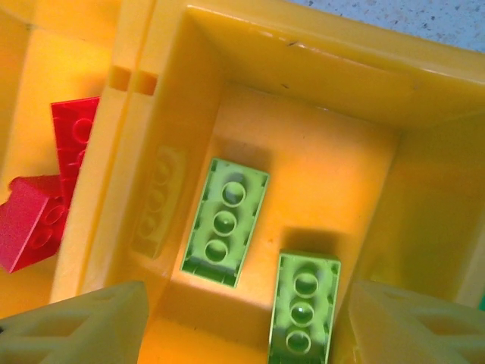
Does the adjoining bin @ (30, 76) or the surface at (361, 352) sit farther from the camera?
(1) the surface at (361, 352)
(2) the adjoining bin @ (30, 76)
2
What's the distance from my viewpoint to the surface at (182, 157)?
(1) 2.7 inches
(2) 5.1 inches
2
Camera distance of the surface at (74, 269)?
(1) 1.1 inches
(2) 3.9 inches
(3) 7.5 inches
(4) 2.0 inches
2
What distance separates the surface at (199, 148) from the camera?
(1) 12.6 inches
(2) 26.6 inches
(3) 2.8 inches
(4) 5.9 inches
4
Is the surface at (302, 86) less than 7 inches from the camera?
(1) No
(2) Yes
2
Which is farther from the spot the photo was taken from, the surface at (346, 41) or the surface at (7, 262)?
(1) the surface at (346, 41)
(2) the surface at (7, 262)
2
